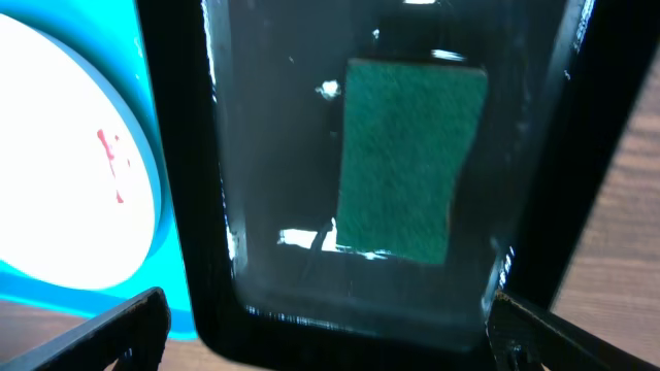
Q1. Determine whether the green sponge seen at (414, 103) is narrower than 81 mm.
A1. yes

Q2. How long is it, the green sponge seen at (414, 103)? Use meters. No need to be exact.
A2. It comes to about 0.09 m.

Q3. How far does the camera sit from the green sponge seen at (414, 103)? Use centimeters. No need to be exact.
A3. Close to 14 cm.

